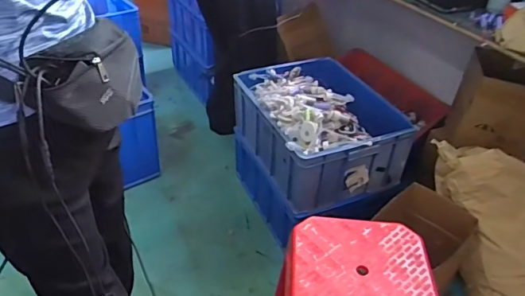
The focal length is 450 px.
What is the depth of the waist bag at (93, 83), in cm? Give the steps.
Opposite edges: (43, 107), (137, 55)
Actual span ~ 16.9 cm
Apparent span = sqrt((137 - 43)**2 + (107 - 55)**2) = 107 px
Depth = focal length * actual span / apparent span = 450 * 16.9 / 107 = 71.1 cm
